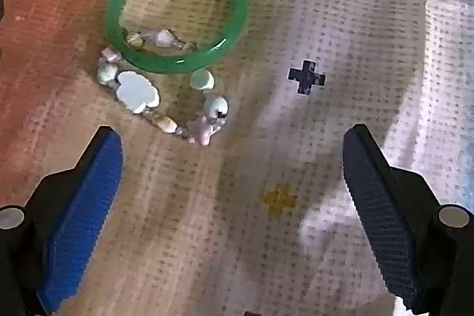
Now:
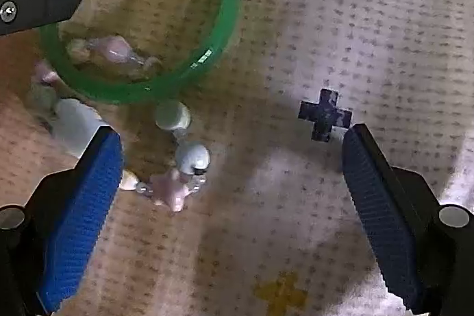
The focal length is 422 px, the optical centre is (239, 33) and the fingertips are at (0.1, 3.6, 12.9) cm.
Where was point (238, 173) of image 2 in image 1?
[248, 117]
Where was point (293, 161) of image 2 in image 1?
[285, 107]
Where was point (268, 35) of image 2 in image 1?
[268, 27]
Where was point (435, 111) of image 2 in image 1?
[384, 73]
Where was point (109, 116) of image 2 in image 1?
[156, 83]
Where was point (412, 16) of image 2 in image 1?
[366, 12]
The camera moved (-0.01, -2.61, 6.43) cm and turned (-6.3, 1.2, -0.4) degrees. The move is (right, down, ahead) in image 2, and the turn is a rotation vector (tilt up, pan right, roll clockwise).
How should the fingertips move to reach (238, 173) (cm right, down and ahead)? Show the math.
Match in image 1: (248, 117)
Lens distortion: small
Corrected for the turn = (248, 117) rotated by (6.3, -1.2, 0.4) degrees = (239, 70)
Parallax in y = 70 − 173 = -103 px
Pixels from centre = 70 − 33 = 37 px
Depth = (focal length × move down − pixels from centre × move ahead) ÷ parallax = (422 × (-2.61) − 37 × 6.43) ÷ (-103) = (-1101.42 − 237.91) ÷ (-103) = -1339.33 ÷ (-103) = 13.0 cm
Right of the camera ≈ 0.0 cm
Down from the camera ≈ 4.5 cm
Offset = (right, down, depth) − fingertips = (0.0, 4.5, 13.0) − (0.1, 3.6, 12.9) = (-0.1, 0.9, 0.1) cm
Between the fingers? yes
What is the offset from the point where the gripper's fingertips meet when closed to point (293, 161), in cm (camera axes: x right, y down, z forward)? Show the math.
Match in image 1: (285, 107)
Lens distortion: small
Corrected for the turn = (285, 107) rotated by (6.3, -1.2, 0.4) degrees = (275, 60)
Parallax in y = 60 − 161 = -101 px
Pixels from centre = 60 − 33 = 27 px
Depth = (focal length × move down − pixels from centre × move ahead) ÷ parallax = (422 × (-2.61) − 27 × 6.43) ÷ (-101) = (-1101.42 − 173.61) ÷ (-101) = -1275.03 ÷ (-101) = 12.6 cm
Right of the camera ≈ 1.7 cm
Down from the camera ≈ 4.0 cm
Offset = (right, down, depth) − fingertips = (1.7, 4.0, 12.6) − (0.1, 3.6, 12.9) = (1.6, 0.4, -0.3) cm
Between the fingers? yes
